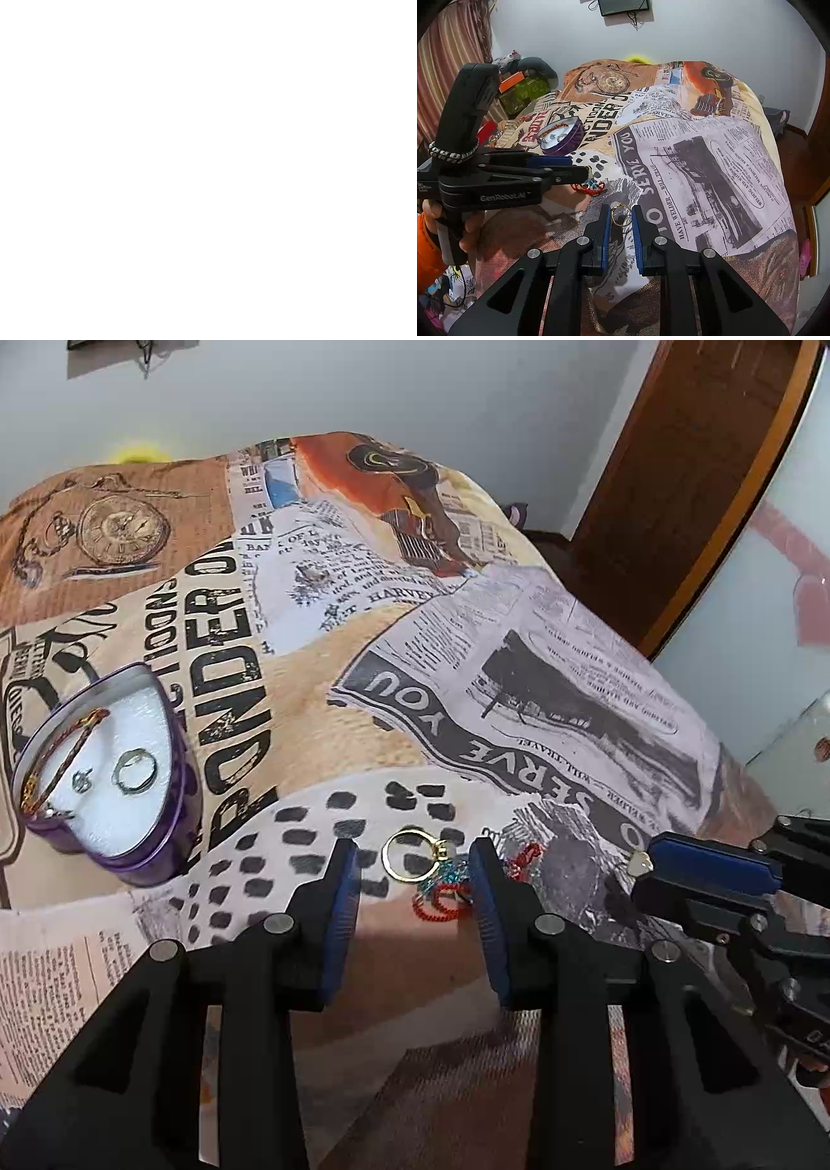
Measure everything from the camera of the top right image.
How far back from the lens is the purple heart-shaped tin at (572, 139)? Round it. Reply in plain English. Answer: 27 centimeters from the camera.
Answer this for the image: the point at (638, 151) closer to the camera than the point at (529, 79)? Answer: Yes
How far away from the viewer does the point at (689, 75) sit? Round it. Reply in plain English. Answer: 54 centimeters from the camera.
